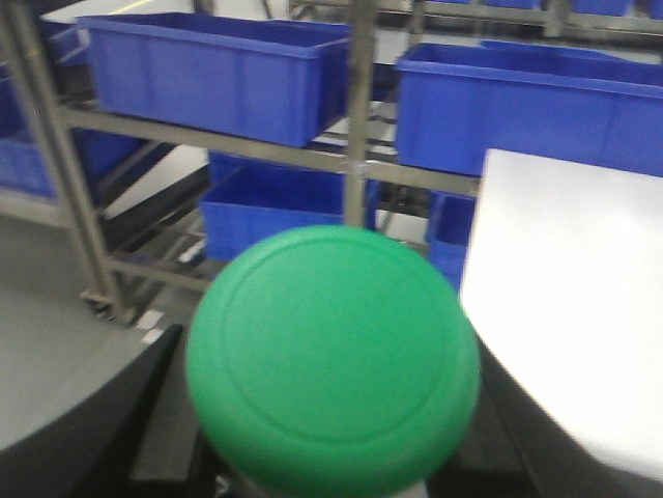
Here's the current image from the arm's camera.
A string stretched from the surface at 371,335 to the green button at 332,358 would measure 0.7 cm.
The depth gap between the green button at 332,358 and the farther surface at 205,110 is 86.7 cm.
Judging by eye, the surface at 371,335 is 7.6 cm from the camera.
Between the surface at 600,274 and the surface at 357,20, the distance is 48.3 cm.
The scene depth at the surface at 600,274 is 56.8 cm.
